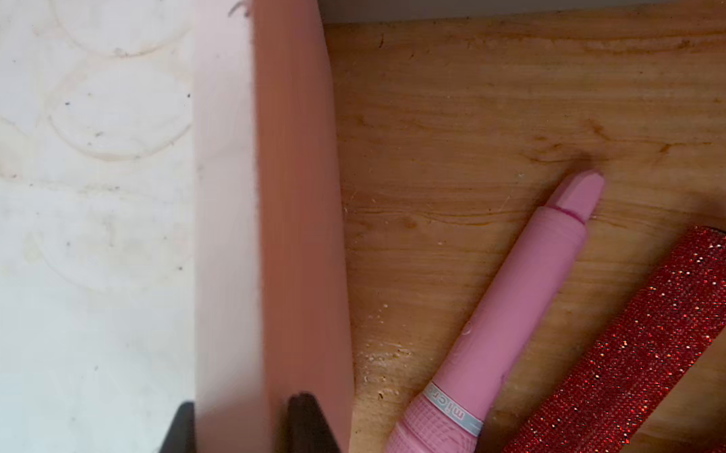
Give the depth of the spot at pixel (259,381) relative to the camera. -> Its depth is about 8.1 cm.
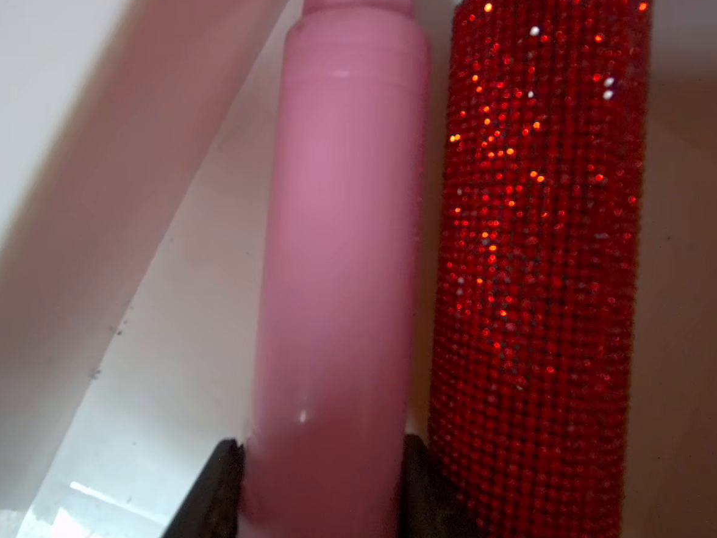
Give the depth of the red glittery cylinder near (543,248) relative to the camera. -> Its depth is about 7.5 cm.
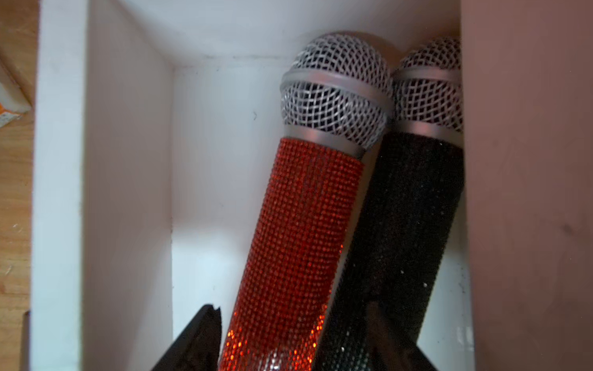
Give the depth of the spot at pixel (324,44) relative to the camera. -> Its depth is about 10.1 cm.
